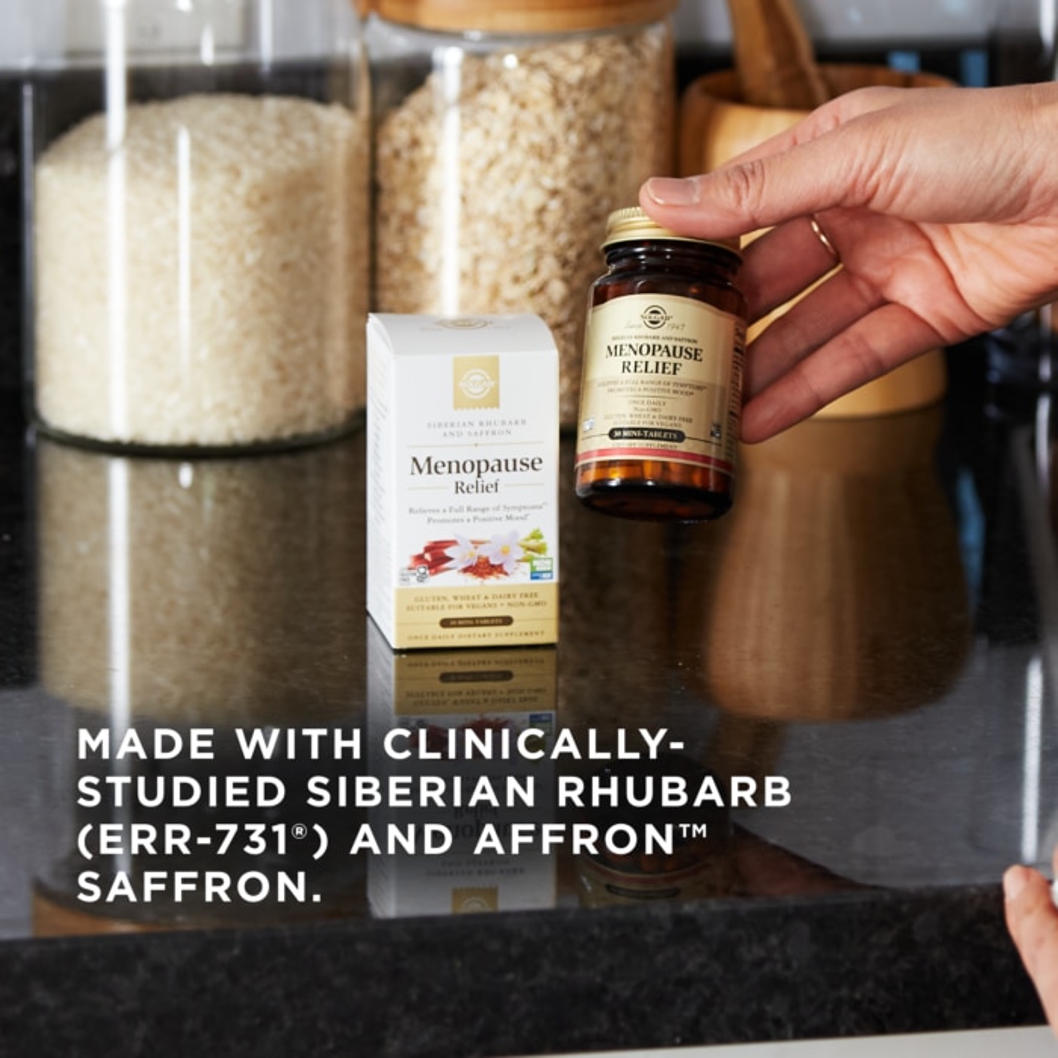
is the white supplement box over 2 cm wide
yes
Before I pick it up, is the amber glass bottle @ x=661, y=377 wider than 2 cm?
yes
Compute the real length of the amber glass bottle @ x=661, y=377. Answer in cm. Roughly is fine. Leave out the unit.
9
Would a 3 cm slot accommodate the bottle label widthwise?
no
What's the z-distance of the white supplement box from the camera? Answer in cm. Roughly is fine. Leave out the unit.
85
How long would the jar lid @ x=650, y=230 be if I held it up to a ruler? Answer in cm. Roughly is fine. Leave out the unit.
4
